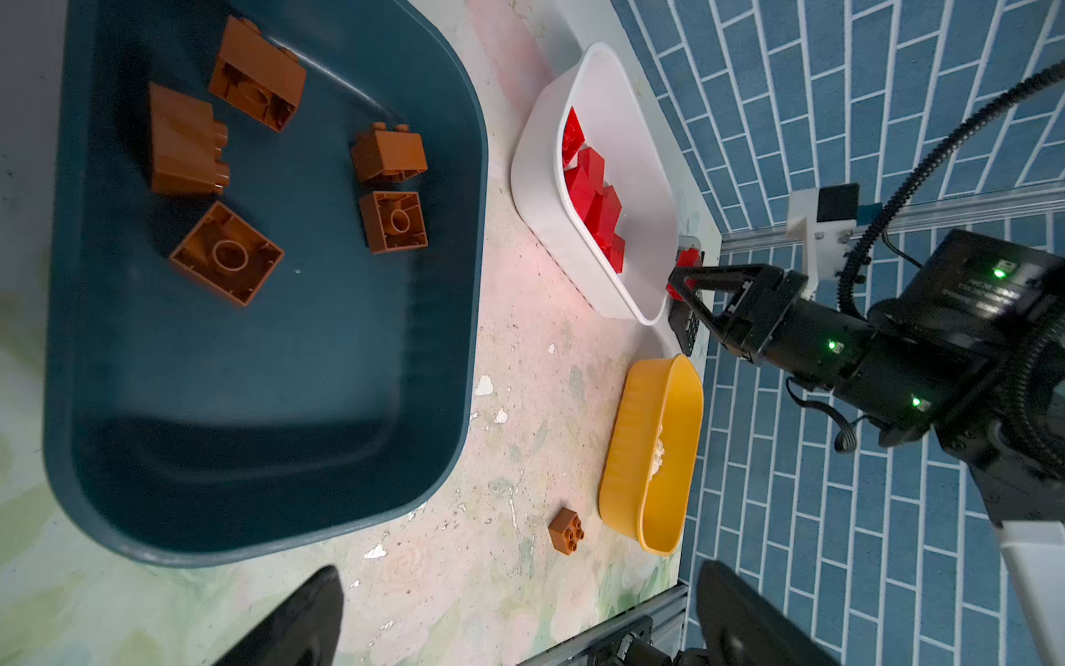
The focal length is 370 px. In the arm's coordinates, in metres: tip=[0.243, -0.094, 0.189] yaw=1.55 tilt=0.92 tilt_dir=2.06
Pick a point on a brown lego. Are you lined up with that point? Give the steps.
Brown lego: pixel (260, 77)
Where the gripper would land, going straight down: (277, 447)
Gap right in the image ≈ -0.010 m
Gap up in the image ≈ 0.169 m
Image right, in the arm's axes = (cos(yaw), sin(yaw)) = (cos(1.55), sin(1.55)) = (0.021, 1.000)
Image up, in the arm's axes = (-sin(yaw), cos(yaw)) = (-1.000, 0.021)
Move = gap right × image right + gap up × image up = -0.010 × (0.021, 1.000) + 0.169 × (-1.000, 0.021) = (-0.169, -0.006) m
New position = tip + move = (0.243, -0.094) + (-0.169, -0.006) = (0.074, -0.100) m
Distance to move = √((-0.169)² + (-0.006)²) = 0.169 m
Lined up (within 0.02 m)? 0.169 ≥ 0.02, so no
